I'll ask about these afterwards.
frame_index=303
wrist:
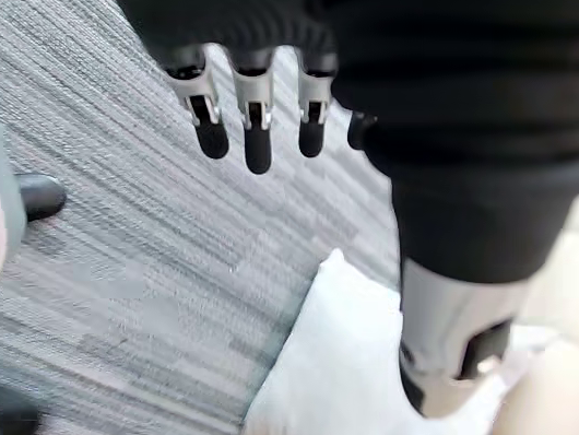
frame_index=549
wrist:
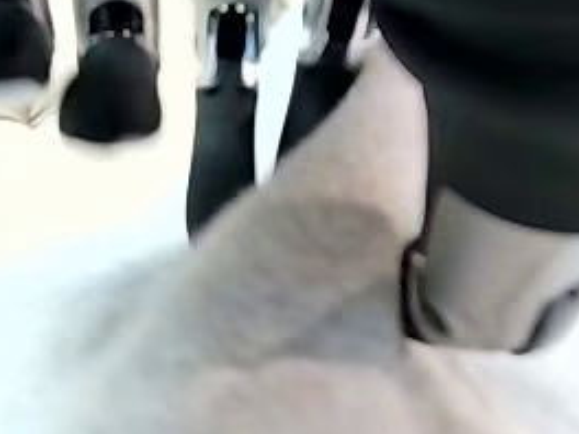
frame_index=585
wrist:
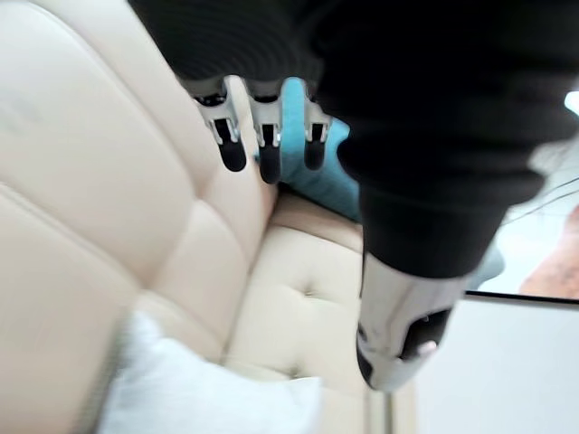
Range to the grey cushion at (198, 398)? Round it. The estimated depth of the grey cushion at (198, 398) from the camera is 35 cm.
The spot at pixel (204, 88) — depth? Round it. The distance between the lens and the spot at pixel (204, 88) is 9 cm.
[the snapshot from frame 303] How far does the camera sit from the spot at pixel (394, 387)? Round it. The distance from the camera to the spot at pixel (394, 387) is 49 cm.
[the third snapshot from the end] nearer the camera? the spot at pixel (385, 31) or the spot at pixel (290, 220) Out of the spot at pixel (385, 31) and the spot at pixel (290, 220), closest to the camera is the spot at pixel (385, 31).
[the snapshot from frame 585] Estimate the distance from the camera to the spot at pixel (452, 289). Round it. Seen from the camera, the spot at pixel (452, 289) lies at a depth of 7 cm.
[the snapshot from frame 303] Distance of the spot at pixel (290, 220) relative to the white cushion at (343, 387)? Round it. The actual distance between the white cushion at (343, 387) and the spot at pixel (290, 220) is close to 33 cm.
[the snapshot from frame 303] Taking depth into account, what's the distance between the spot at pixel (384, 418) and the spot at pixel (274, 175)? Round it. The distance from the spot at pixel (384, 418) to the spot at pixel (274, 175) is 47 cm.
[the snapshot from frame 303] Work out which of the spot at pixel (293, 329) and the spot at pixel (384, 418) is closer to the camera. From the camera's viewpoint, the closer of the spot at pixel (293, 329) and the spot at pixel (384, 418) is the spot at pixel (384, 418).
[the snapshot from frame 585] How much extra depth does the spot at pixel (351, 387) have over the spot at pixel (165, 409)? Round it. The spot at pixel (351, 387) is farther from the camera than the spot at pixel (165, 409) by 31 cm.
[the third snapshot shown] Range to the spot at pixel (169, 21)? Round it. The spot at pixel (169, 21) is at a depth of 6 cm.
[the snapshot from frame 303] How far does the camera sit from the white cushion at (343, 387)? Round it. From the look of it, the white cushion at (343, 387) is 53 cm from the camera.
